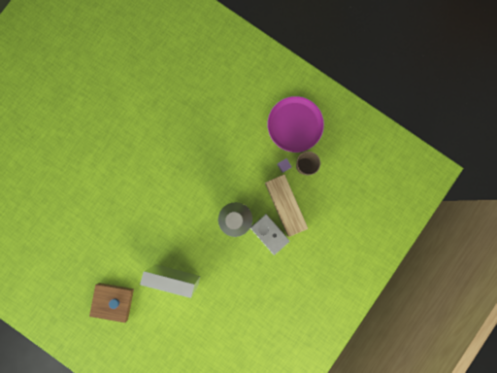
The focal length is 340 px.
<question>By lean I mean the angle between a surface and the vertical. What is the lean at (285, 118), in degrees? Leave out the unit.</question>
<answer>90</answer>
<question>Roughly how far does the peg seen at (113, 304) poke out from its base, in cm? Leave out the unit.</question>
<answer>1.0</answer>
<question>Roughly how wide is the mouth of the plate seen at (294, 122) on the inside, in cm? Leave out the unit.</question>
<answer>12.7</answer>
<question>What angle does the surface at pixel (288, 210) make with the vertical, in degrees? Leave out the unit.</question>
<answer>90</answer>
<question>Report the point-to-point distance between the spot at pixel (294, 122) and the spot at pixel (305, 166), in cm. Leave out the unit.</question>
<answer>10.6</answer>
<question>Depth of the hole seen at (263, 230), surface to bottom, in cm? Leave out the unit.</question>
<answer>0.4</answer>
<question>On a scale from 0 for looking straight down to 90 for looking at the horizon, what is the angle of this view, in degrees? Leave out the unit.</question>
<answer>3</answer>
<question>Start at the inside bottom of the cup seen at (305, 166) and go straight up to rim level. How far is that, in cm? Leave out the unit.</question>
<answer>5.2</answer>
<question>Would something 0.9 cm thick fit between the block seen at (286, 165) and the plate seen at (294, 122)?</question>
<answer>Yes</answer>
